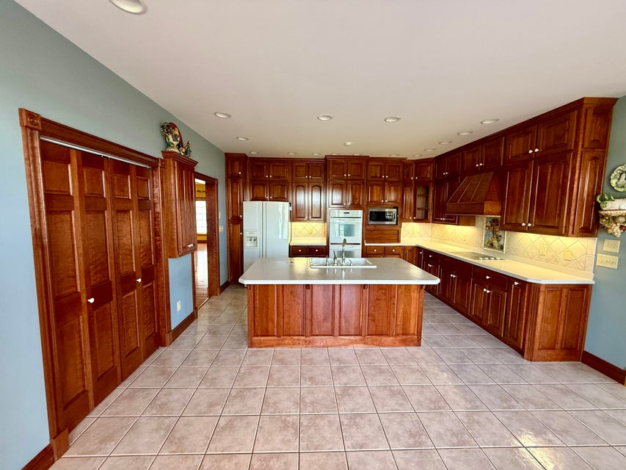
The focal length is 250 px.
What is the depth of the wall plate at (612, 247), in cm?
254.9
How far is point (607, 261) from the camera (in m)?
2.59
